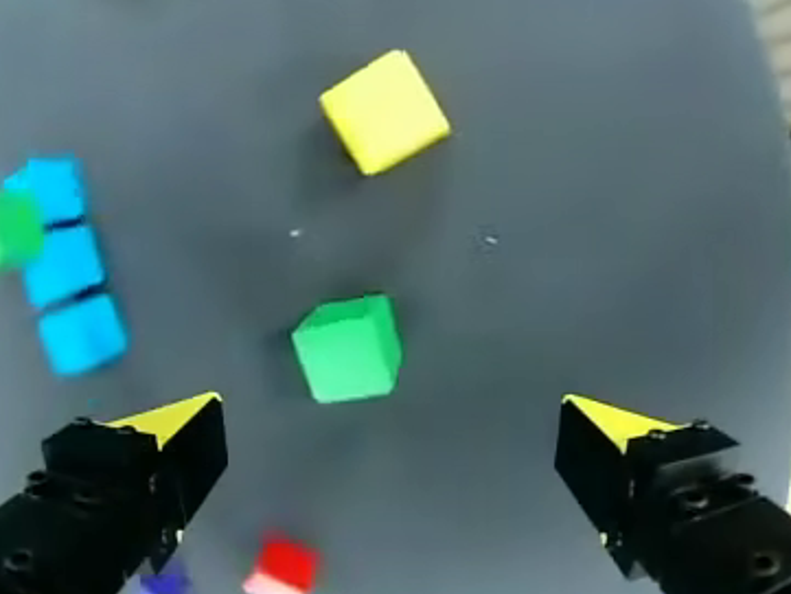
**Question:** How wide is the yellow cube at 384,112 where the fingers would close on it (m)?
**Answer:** The breadth of the yellow cube at 384,112 is about 0.032 m.

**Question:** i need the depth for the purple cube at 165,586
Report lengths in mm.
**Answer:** The distance from the camera to the purple cube at 165,586 is 217 mm.

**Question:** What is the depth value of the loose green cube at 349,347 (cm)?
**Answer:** Along the camera's viewing axis, the loose green cube at 349,347 is 15.4 cm out.

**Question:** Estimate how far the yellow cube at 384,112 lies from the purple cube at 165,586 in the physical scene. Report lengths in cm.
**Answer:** Taking depth into account, the purple cube at 165,586 and the yellow cube at 384,112 are 32.4 cm apart.

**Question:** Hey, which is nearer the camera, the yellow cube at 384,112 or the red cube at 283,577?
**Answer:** For the yellow cube at 384,112 versus the red cube at 283,577, closer to the camera is the yellow cube.

